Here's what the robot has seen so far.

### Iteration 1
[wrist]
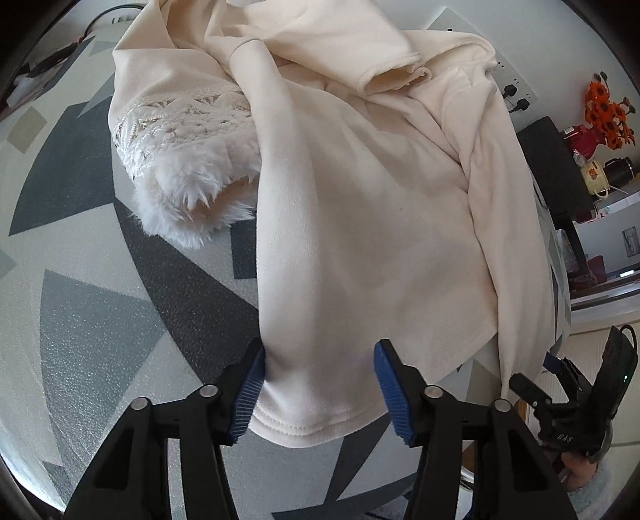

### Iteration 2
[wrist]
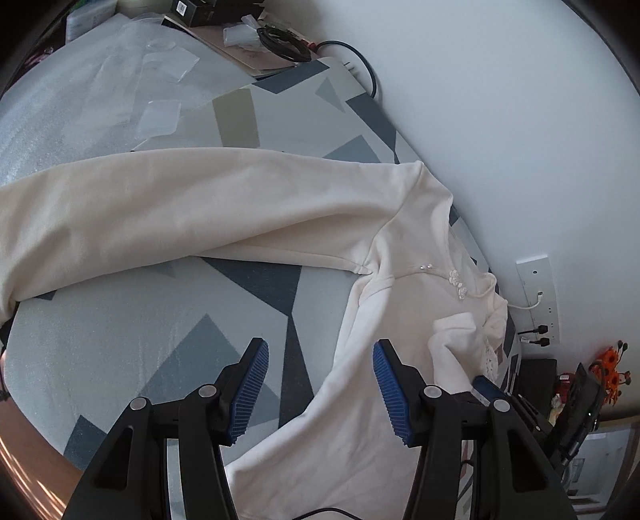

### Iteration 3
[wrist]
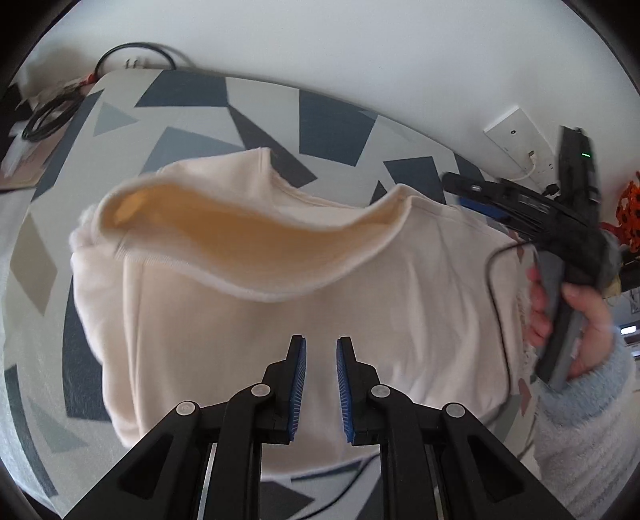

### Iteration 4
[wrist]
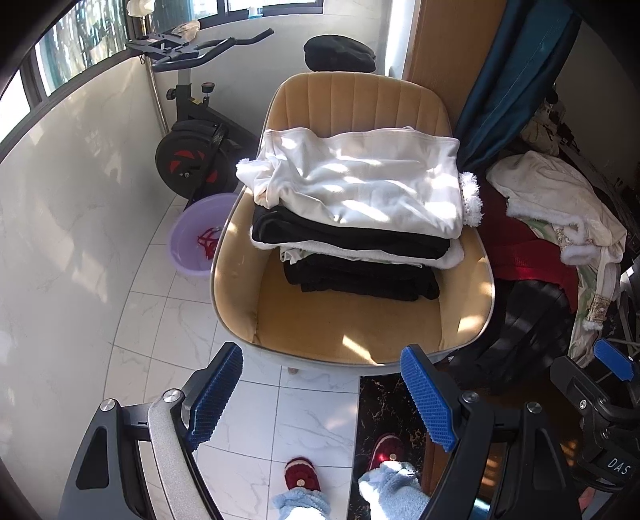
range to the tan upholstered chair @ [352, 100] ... 16.5 in
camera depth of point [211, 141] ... 31.6 in
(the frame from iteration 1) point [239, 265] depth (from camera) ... 5.2 in
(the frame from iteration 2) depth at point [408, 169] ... 11.0 in
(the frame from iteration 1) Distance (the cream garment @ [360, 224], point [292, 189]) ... 1.8 in
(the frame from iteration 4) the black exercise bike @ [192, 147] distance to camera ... 32.6 in
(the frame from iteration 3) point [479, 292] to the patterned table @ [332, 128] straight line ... 10.2 in
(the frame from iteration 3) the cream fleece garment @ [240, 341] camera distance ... 5.9 in
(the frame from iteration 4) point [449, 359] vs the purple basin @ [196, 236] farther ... The purple basin @ [196, 236]
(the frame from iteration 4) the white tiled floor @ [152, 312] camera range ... 36.3 in
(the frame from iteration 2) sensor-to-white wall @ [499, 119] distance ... 10.3 in
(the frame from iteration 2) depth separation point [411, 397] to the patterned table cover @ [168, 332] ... 2.5 in
